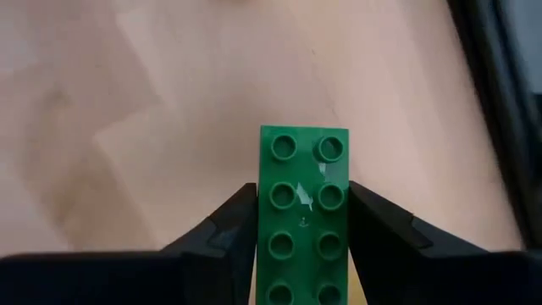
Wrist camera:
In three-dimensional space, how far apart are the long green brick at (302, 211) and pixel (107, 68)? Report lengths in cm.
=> Approximately 14.1 cm
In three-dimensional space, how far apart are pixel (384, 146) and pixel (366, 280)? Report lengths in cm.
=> Approximately 12.4 cm
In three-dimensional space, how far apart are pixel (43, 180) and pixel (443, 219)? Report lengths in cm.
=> Approximately 26.9 cm
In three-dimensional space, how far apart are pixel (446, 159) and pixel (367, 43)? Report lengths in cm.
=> Approximately 10.0 cm
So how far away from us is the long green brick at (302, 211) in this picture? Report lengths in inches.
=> Approximately 3.6 in
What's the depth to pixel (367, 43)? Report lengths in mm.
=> Approximately 175 mm
